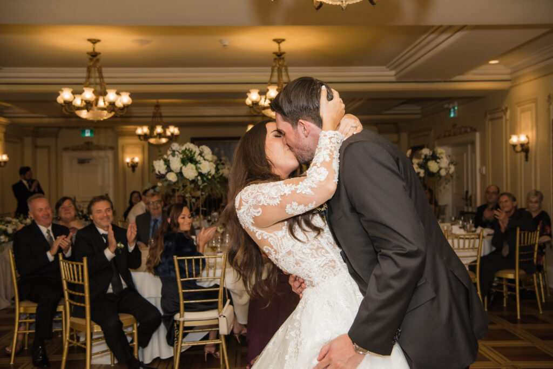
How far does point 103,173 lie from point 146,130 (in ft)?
15.7

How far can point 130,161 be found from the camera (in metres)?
15.4

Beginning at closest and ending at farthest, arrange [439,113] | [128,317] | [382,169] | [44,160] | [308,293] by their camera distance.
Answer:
[382,169], [308,293], [128,317], [439,113], [44,160]

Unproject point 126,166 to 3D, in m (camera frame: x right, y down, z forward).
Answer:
(-4.85, -0.58, 15.58)

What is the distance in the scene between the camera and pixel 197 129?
15383 millimetres

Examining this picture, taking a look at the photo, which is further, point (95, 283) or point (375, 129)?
point (375, 129)

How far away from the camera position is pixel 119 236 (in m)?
4.52

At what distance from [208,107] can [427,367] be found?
478 inches

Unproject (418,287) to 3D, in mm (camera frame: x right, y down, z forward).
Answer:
(437, 315, 1482)

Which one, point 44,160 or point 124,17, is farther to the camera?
point 44,160

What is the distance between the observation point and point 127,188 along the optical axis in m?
15.6

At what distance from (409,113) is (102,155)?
9.53 m

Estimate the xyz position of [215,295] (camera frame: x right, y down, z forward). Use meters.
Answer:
(-0.57, 1.03, 4.48)

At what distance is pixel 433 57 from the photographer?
22.6 ft

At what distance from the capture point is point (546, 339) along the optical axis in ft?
15.9

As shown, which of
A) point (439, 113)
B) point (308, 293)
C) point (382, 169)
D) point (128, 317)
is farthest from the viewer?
point (439, 113)

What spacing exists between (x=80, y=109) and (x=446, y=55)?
5082 millimetres

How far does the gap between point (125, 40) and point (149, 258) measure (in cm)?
354

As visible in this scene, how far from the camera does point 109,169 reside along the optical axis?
15.5 metres

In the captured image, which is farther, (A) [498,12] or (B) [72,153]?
(B) [72,153]

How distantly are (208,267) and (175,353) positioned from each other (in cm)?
81

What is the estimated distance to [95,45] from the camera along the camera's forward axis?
6750mm

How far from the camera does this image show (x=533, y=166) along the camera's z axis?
788 cm
